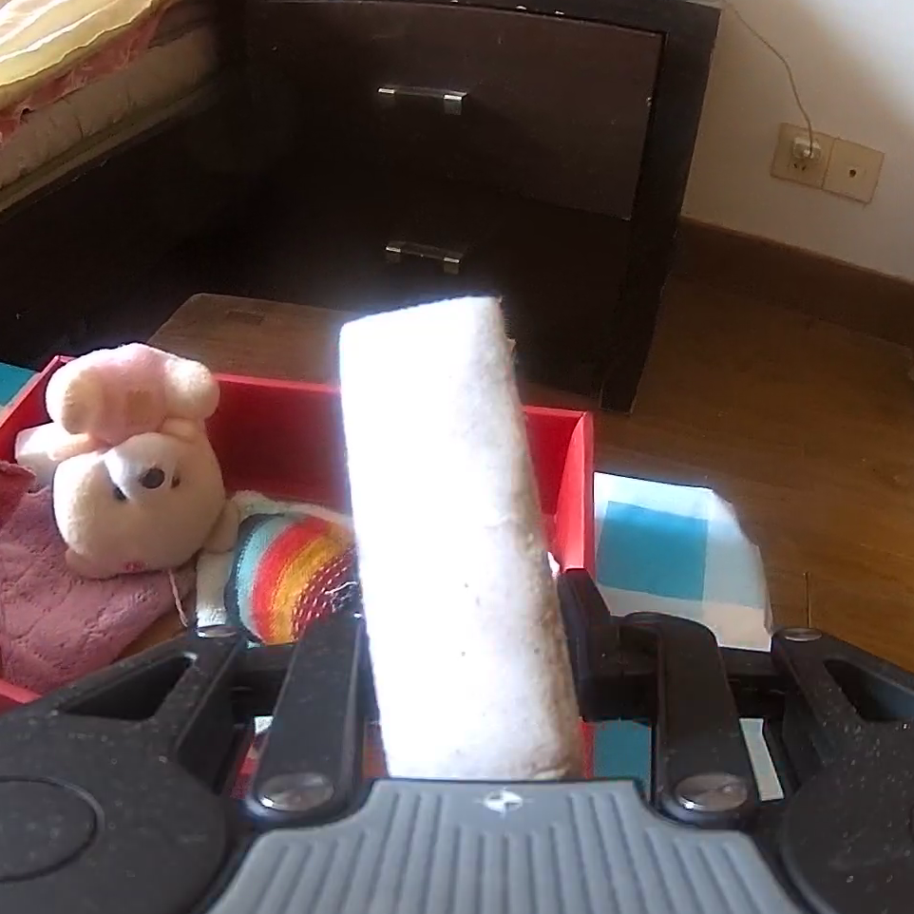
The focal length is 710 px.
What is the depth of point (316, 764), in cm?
6.0
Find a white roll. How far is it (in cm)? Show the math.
Pixel: (449, 518)
Edges: (358, 565), (544, 532)
Apparent size = sqrt((544 - 358)^2 + (565 - 532)^2) = 189 px
Physical size: about 1.9 cm
Distance = focal length * physical size / apparent size = 710 * 1.9 / 189 = 7.1 cm
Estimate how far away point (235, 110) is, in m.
0.734
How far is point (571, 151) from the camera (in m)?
0.667
